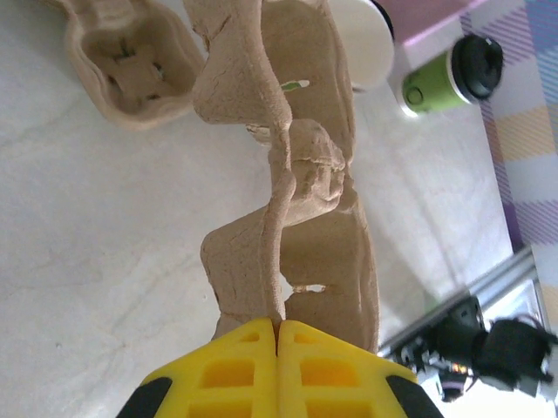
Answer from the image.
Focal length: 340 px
Would it be wrong to say the lidded green cup is in the left half of the picture?
=> yes
Should a gripper that must stay clear of the pulp cup carrier avoid moving left from the lidded green cup, as seen by the camera?
=> yes
First claim: the lidded green cup is closer to the camera than the pulp cup carrier. Second claim: the pulp cup carrier is closer to the camera than the lidded green cup. Which should be accepted, the first claim or the second claim?
=> the second claim
